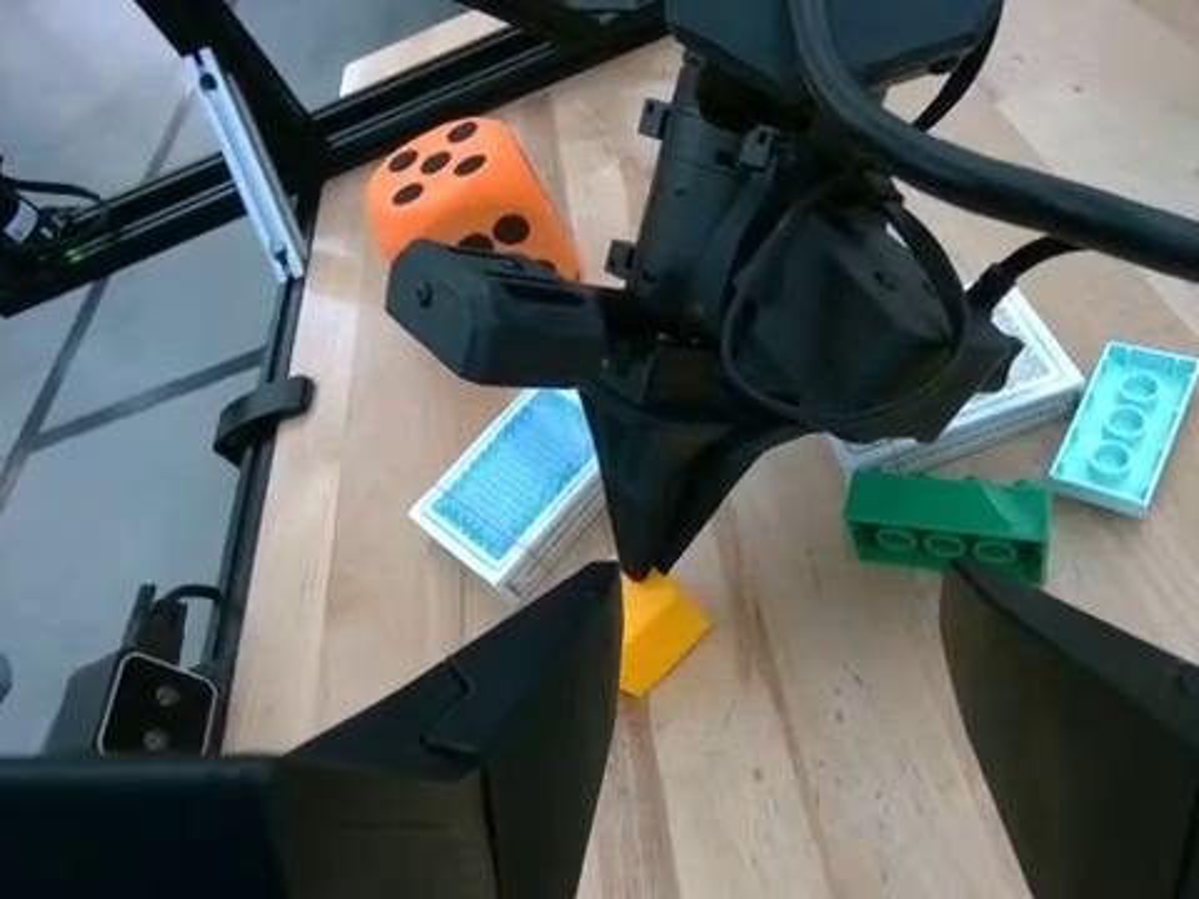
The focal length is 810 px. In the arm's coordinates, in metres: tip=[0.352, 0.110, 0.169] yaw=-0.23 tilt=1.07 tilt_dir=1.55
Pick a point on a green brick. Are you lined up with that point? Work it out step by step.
Green brick: at (925, 520)
Where the gripper would land if lowered straight down: (943, 856)
Gap right in the picture ≈ 0.014 m (measured parallel to the ground, though from here the point appears left of the landing spot)
Gap up in the picture ≈ 0.092 m
Picture right, in the arm's axes = (cos(yaw), sin(yaw)) = (cos(-0.23), sin(-0.23)) = (0.974, -0.228)
Picture up, in the arm's axes = (-sin(yaw), cos(yaw)) = (0.228, 0.974)
Move = gap right × picture right + gap up × picture up = 0.014 × (0.974, -0.228) + 0.092 × (0.228, 0.974) = (0.035, 0.086) m
Target = tip + move = (0.352, 0.110) + (0.035, 0.086) = (0.387, 0.196) m
Length of the move = √(0.035² + 0.086²) = 0.093 m
Lined up (within 0.02 m)? 0.093 ≥ 0.02, so no
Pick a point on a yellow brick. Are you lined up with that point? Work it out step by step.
Yellow brick: at (663, 623)
Where the gripper would land if lowered straight down: (943, 856)
Gap right in the picture ≈ -0.079 m
Gap up in the picture ≈ 0.076 m
Picture right, in the arm's axes = (cos(yaw), sin(yaw)) = (cos(-0.23), sin(-0.23)) = (0.974, -0.228)
Picture up, in the arm's axes = (-sin(yaw), cos(yaw)) = (0.228, 0.974)
Move = gap right × picture right + gap up × picture up = -0.079 × (0.974, -0.228) + 0.076 × (0.228, 0.974) = (-0.060, 0.092) m
Target = tip + move = (0.352, 0.110) + (-0.060, 0.092) = (0.292, 0.202) m
Length of the move = √((-0.060)² + 0.092²) = 0.110 m
Lined up (within 0.02 m)? 0.110 ≥ 0.02, so no
